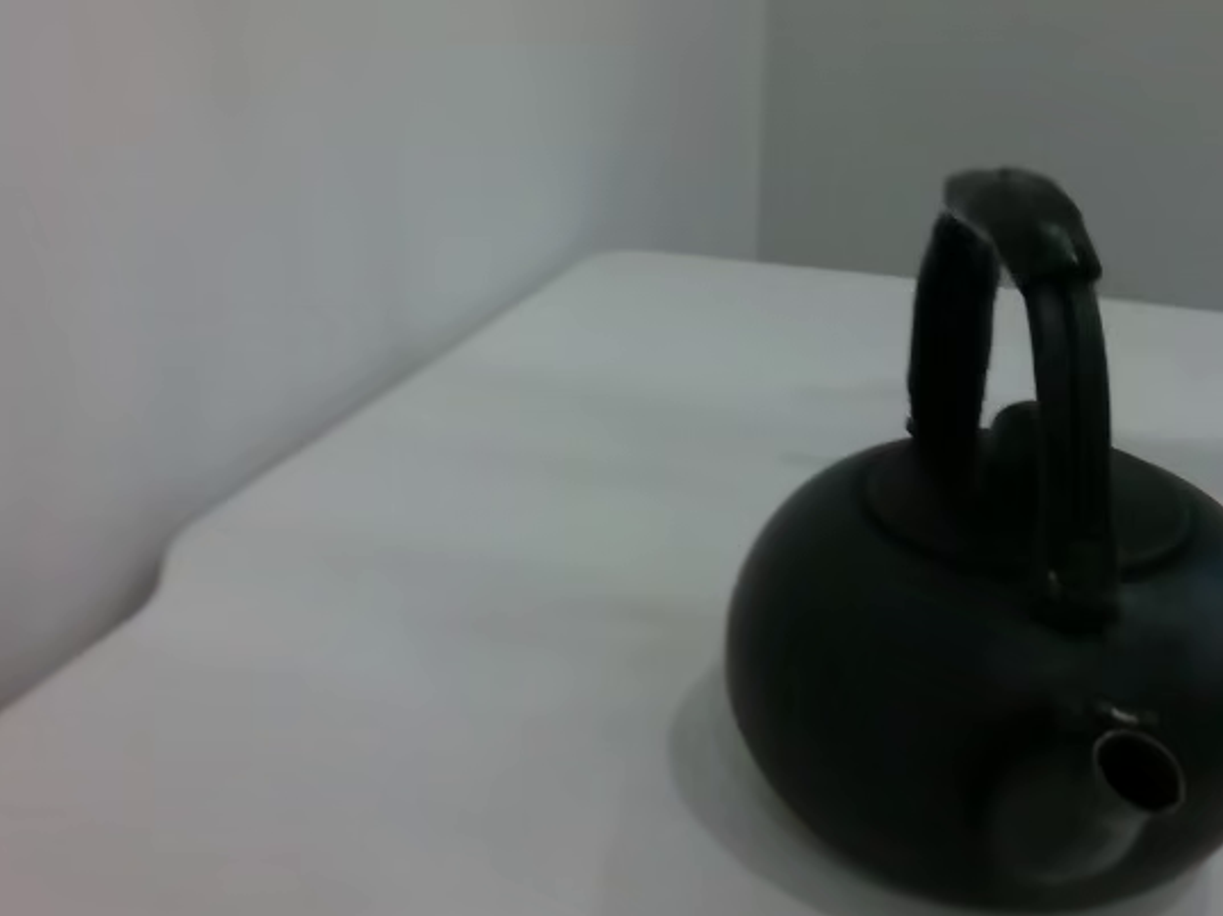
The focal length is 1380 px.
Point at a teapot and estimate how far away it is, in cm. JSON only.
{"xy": [1003, 661], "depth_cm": 28.1}
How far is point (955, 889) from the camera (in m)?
0.310
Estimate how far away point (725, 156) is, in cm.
91.6
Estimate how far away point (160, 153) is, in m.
0.468
